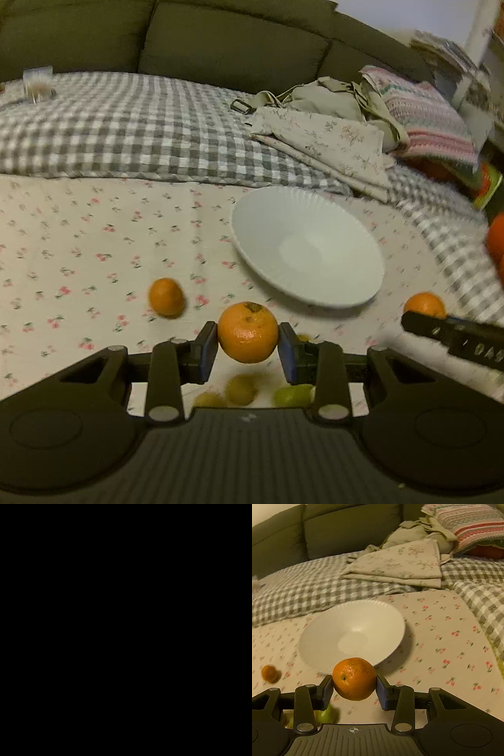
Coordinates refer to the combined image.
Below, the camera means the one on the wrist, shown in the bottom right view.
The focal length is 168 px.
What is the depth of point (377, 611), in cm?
36.5
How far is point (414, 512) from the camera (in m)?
0.68
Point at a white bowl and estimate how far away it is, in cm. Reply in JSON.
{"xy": [318, 635], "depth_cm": 36.4}
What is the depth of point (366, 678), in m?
0.13
